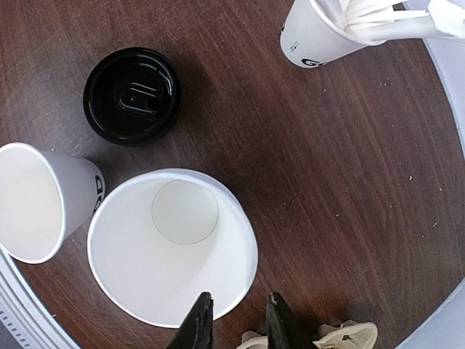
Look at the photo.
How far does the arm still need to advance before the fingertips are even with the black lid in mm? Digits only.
154
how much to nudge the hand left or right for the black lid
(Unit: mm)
left: 98
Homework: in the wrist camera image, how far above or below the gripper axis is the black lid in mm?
up: 67
